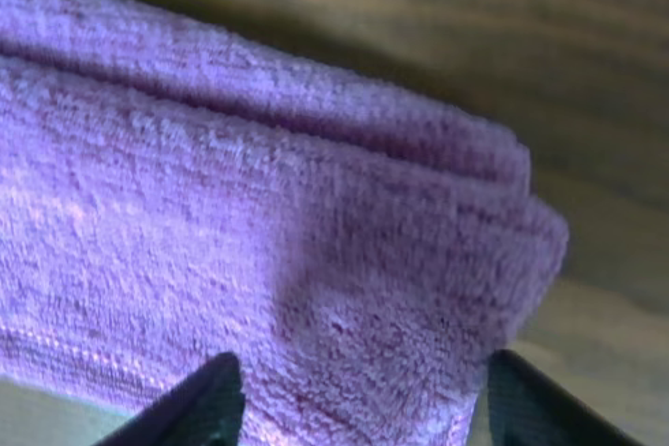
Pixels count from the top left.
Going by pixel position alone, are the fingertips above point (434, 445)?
Yes.

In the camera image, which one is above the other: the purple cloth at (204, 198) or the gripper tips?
In the camera image, the purple cloth at (204, 198) is above the gripper tips.

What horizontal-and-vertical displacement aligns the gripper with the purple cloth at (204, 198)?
The offset is 0.034 metres left and 0.035 metres up.

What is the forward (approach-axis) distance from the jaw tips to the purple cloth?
0.019 metres.

